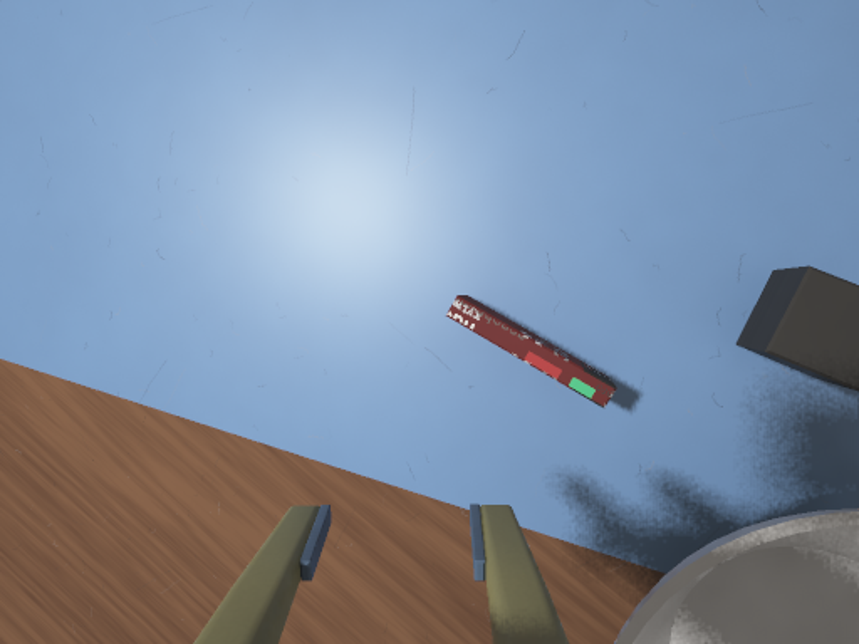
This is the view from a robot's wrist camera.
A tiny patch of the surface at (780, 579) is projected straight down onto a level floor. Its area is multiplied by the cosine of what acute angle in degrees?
0

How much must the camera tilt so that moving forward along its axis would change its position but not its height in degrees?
78

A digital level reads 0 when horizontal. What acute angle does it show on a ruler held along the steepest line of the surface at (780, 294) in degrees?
90

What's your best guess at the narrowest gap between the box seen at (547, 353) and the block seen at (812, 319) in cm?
5.1

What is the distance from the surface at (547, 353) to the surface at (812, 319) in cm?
8.9

